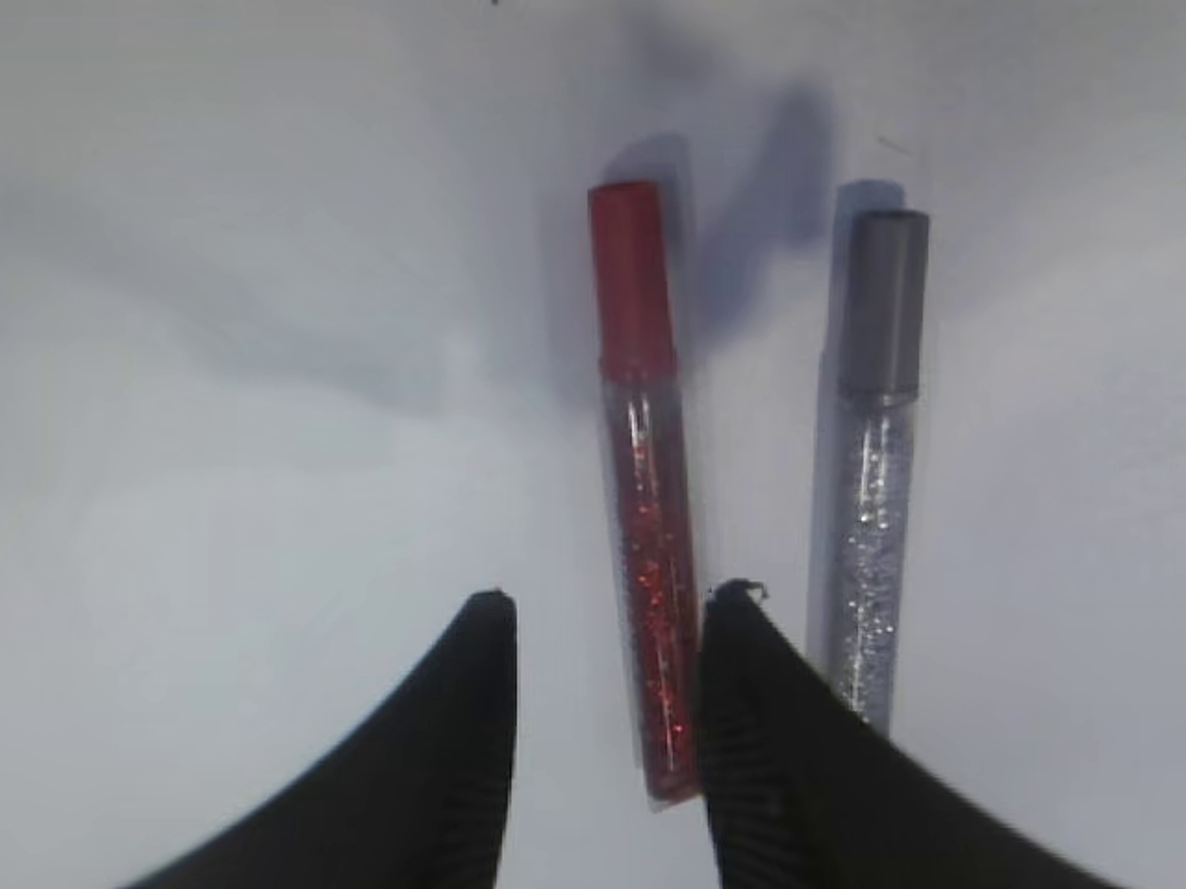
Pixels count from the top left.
(1) From this photo, how wide is the red glitter glue tube near (640, 378) in centimetres? Just the number.
Solution: 1.3
(2) Distance of the silver-blue glue tube near (886, 258) relative to the red glitter glue tube near (640, 378) in centimetres? Just the number.
Solution: 4.6
